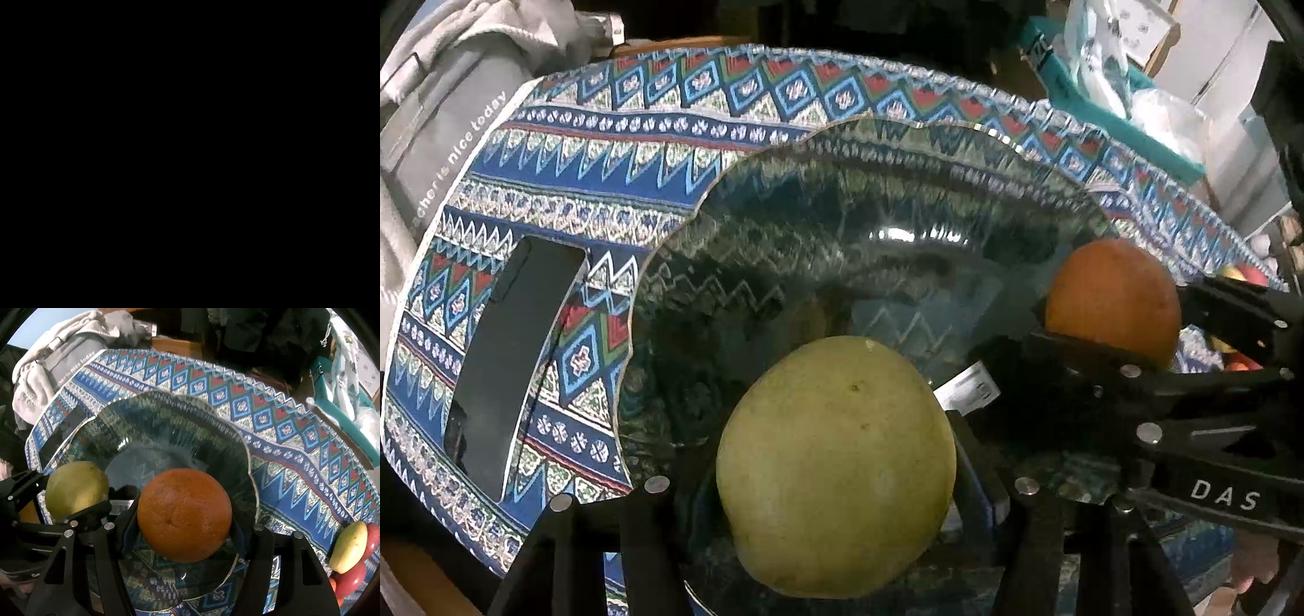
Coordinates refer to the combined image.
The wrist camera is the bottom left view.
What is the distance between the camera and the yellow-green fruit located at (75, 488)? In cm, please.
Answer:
About 11 centimetres.
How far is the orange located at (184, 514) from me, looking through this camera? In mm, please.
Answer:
Somewhere near 71 millimetres.
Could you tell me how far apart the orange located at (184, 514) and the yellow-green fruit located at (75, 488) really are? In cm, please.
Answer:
Around 11 centimetres, point to point.
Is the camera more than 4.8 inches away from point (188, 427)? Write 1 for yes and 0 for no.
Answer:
1
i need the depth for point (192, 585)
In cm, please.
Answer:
11 centimetres from the camera.
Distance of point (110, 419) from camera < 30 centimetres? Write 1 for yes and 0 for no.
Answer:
1
